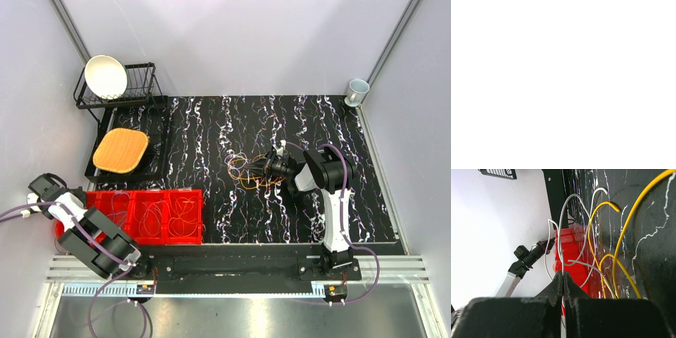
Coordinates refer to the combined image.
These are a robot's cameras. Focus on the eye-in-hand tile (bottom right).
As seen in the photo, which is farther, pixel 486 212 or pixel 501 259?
pixel 501 259

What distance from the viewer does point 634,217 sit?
0.272 feet

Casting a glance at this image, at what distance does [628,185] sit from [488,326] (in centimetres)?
9.6

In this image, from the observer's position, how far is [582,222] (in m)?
0.282

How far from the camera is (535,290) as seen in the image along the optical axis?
97.0 cm

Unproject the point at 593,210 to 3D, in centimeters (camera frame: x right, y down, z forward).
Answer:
(3.7, -5.7, 17.9)

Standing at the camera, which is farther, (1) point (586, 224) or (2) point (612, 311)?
(1) point (586, 224)

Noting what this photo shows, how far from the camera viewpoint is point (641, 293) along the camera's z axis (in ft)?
0.292

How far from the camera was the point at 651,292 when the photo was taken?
7.7cm

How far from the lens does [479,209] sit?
2.340 ft

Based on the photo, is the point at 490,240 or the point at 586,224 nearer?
the point at 586,224

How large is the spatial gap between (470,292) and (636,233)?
1160mm

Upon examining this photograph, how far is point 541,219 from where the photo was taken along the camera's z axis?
751 millimetres

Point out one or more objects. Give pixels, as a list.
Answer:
- white cable (558, 236)

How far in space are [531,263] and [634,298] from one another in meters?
0.649

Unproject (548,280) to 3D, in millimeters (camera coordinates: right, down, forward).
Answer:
(-108, 172, 935)

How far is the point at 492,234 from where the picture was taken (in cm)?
77.6

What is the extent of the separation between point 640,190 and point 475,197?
82.8cm
